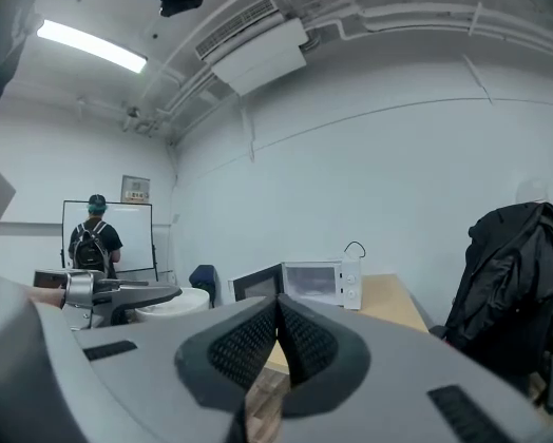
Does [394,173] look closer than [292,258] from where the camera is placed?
Yes

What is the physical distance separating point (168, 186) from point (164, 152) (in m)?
0.608

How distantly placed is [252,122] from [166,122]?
150.4 centimetres

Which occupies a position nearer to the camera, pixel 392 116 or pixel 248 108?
pixel 392 116

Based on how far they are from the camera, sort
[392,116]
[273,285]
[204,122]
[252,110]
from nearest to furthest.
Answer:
[273,285] < [392,116] < [252,110] < [204,122]

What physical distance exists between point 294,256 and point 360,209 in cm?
69.4

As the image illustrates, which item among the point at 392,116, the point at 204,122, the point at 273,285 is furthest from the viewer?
the point at 204,122

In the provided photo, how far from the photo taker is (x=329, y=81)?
1252mm

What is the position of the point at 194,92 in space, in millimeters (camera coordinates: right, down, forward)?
(-1067, -1651, 1562)

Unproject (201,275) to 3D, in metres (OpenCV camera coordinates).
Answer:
(-0.945, 0.686, 1.852)

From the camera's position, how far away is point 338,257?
2.541ft

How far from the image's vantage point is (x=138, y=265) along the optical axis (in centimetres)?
161.1

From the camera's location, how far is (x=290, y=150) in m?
1.455

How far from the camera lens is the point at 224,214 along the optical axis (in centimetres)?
184.1

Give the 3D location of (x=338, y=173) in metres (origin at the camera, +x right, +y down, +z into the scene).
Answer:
(0.519, -0.402, 1.248)

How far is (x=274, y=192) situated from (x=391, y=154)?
1077mm

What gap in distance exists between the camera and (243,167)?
172.5cm

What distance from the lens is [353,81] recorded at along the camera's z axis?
3.744 feet

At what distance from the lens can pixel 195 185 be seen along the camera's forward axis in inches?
84.22

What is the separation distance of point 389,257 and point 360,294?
0.646 metres

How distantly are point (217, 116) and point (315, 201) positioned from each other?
1.941 meters

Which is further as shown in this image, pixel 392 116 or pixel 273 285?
pixel 392 116

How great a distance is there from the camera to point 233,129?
6.001 ft
